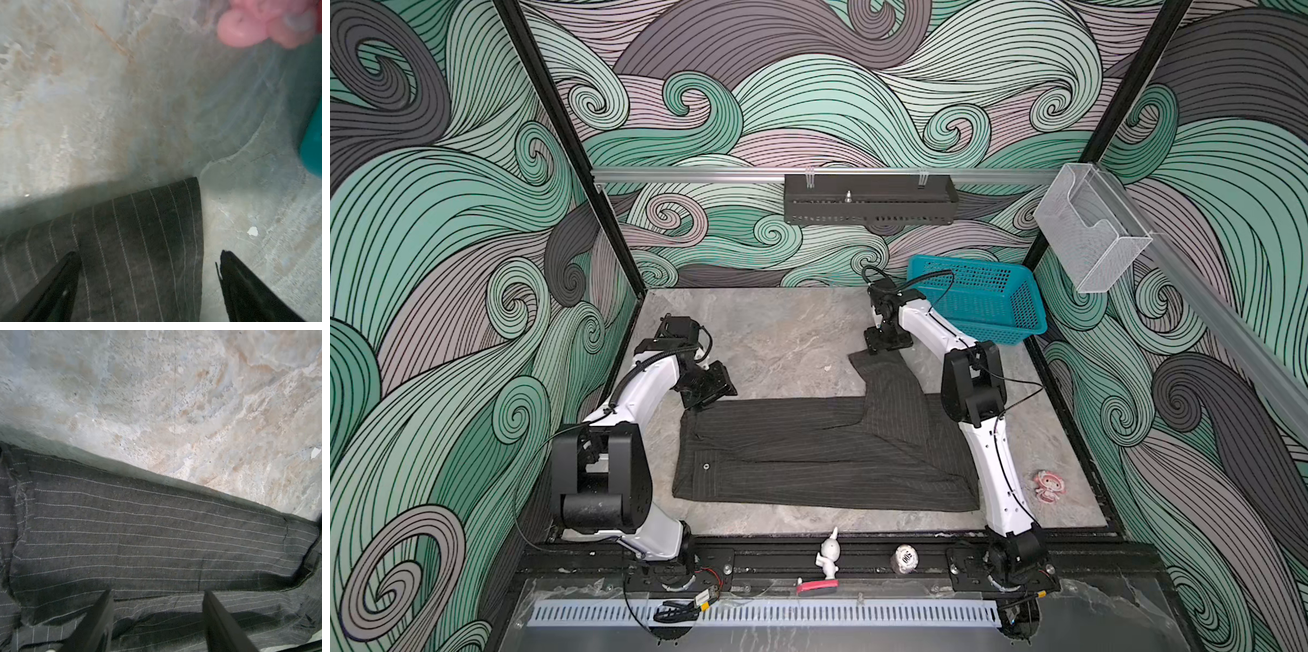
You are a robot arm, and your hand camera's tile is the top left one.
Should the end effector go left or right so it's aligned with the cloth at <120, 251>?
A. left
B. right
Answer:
A.
